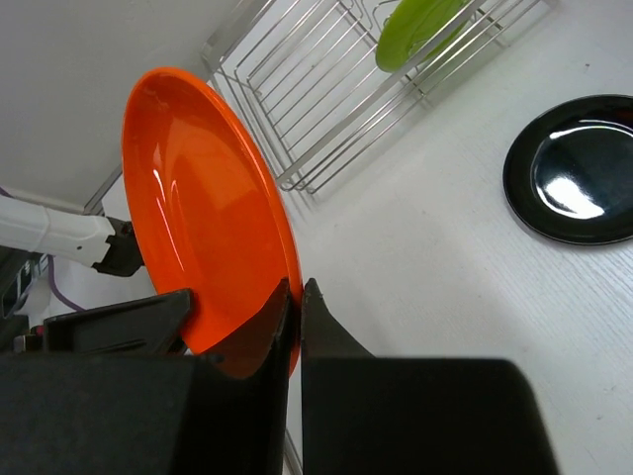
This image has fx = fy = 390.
Looking at this photo, what's the depth of the point at (345, 201)?
=> 52.9 cm from the camera.
camera to the point at (553, 249) distance pls
=> Around 38.2 cm.
Can you tell me which is farther away, the point at (567, 181) or the point at (454, 383)?
=> The farther one is the point at (567, 181).
Need depth of the point at (68, 407) from the camera.
=> Maybe 3.1 cm.
Along the viewing direction, how far away is the point at (211, 245)?
=> Roughly 20.7 cm from the viewpoint.
dist the point at (567, 181) to the point at (68, 407)?
=> Roughly 45.1 cm.
